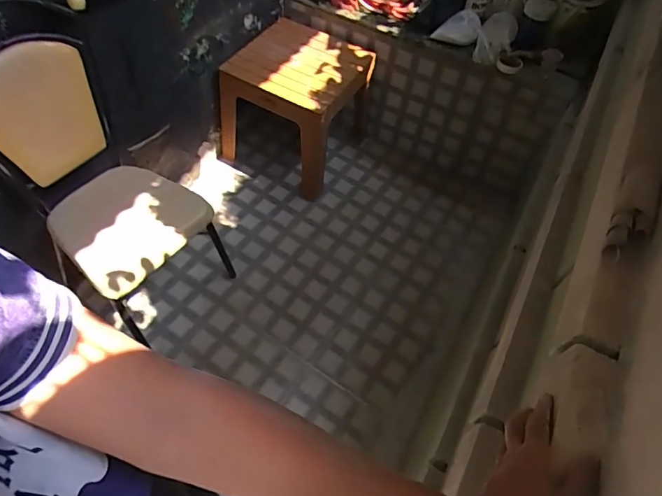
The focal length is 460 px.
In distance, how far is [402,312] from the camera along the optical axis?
5.503ft

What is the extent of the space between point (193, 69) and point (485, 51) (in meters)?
0.982

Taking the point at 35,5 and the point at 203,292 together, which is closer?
the point at 35,5

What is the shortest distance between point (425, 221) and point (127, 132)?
1.133m

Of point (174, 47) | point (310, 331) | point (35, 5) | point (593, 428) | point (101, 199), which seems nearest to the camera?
point (593, 428)

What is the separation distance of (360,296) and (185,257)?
64.7 cm

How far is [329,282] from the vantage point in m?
1.721

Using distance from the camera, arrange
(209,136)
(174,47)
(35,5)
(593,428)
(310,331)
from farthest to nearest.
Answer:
(209,136) > (310,331) > (174,47) > (35,5) > (593,428)

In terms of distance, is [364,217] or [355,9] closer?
[355,9]

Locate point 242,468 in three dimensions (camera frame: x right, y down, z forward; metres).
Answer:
(-0.065, 0.160, 0.337)

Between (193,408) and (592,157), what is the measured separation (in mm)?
1010

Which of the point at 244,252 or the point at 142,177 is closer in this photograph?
the point at 142,177

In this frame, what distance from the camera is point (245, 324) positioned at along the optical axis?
5.223 feet

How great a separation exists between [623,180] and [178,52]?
1.279m

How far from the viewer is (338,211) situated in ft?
6.149

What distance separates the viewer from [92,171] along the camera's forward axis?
1.257 m

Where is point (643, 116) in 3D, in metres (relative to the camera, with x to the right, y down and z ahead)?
(0.464, -0.195, 0.694)

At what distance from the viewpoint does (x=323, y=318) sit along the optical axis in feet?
5.345

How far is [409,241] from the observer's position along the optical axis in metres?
1.824

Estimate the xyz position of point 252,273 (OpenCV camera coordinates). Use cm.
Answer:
(-29.0, 9.4, 168.7)

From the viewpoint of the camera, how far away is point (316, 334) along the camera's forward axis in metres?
1.590

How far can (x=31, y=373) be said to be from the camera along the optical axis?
27.9 cm

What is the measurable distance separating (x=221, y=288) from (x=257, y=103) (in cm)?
66.2
